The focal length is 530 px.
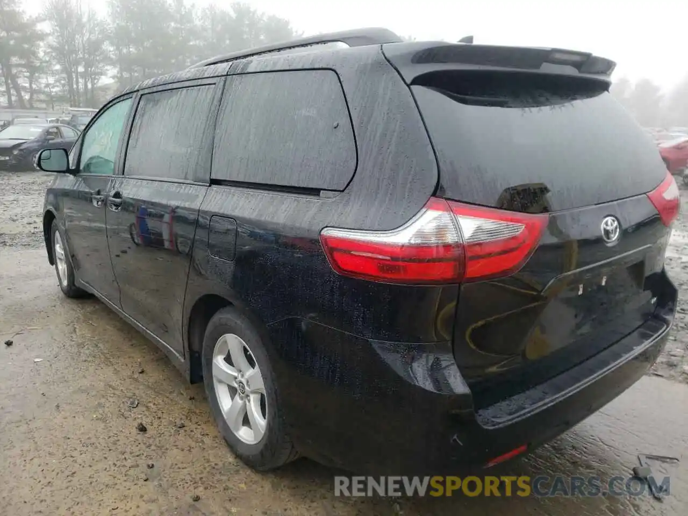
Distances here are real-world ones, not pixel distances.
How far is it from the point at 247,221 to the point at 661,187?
1776 millimetres

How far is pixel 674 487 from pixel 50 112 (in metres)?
45.7

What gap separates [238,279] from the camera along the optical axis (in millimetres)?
2166

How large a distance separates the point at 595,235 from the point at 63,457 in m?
2.55

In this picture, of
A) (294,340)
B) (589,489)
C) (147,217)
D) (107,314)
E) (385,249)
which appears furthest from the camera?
(107,314)

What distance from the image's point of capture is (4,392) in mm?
3133

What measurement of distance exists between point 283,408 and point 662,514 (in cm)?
166

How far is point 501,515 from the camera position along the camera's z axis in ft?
7.19

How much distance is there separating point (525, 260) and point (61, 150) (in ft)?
12.5

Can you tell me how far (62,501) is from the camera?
225 cm

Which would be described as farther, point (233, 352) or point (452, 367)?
point (233, 352)

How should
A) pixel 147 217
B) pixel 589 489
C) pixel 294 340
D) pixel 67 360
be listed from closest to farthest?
pixel 294 340 < pixel 589 489 < pixel 147 217 < pixel 67 360

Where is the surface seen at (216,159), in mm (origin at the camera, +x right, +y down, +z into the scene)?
(-594, -458, 2465)

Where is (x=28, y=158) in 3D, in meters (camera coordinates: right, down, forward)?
(-9.38, -2.97, 15.70)

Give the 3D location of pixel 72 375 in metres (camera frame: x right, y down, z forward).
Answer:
(-1.71, 0.74, 3.33)

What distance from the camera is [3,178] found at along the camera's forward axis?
47.3 ft

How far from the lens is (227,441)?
2.55m

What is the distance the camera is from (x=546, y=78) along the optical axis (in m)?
1.99

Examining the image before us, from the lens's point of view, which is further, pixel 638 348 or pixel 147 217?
pixel 147 217

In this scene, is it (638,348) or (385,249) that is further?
(638,348)

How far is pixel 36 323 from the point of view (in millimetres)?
4199

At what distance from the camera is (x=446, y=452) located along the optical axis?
5.46 ft

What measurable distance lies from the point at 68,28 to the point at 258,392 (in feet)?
188
